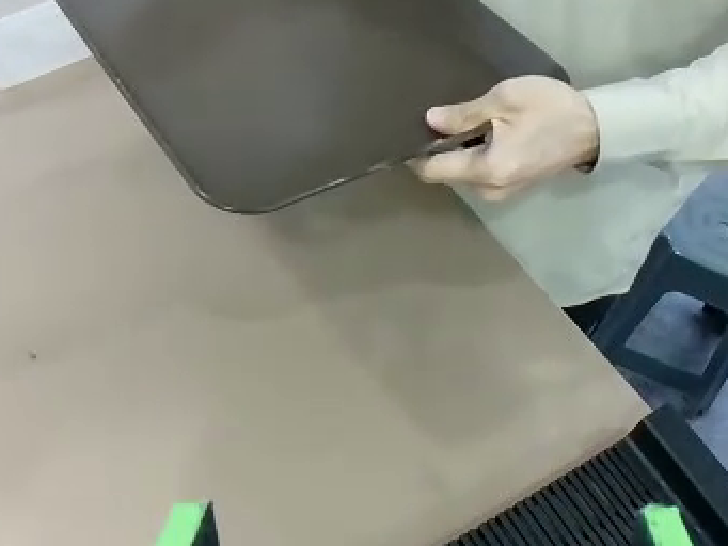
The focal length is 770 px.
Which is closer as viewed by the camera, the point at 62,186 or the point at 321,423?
the point at 321,423

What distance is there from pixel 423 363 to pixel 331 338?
0.076 metres

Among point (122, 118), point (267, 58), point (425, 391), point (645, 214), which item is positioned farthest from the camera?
point (122, 118)

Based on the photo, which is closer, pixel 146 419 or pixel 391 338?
pixel 146 419

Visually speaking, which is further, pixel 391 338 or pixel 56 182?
pixel 56 182

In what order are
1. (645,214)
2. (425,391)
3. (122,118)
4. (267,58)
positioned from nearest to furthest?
(267,58)
(425,391)
(645,214)
(122,118)

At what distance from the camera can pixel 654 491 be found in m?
0.519

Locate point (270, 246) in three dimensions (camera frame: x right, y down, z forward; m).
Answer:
(-0.083, -0.024, 0.671)

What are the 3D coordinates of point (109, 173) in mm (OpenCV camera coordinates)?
(-249, -98, 719)

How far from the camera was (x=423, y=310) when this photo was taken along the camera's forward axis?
635 mm

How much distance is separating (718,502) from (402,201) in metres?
0.389

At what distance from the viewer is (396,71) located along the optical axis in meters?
0.550

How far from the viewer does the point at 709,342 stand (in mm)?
1634

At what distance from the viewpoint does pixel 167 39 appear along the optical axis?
1.796 feet

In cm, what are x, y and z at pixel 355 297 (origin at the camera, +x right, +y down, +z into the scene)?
(-0.7, 2.0, 64.0)

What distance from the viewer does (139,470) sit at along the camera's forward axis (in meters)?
0.531

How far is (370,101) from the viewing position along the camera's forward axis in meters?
0.523

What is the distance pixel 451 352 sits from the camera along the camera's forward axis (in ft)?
2.000

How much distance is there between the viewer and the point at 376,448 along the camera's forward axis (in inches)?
21.75

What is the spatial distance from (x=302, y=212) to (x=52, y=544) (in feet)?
1.196

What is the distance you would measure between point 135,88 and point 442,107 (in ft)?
0.693

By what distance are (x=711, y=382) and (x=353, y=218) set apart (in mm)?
1106

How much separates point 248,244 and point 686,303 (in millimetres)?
1353
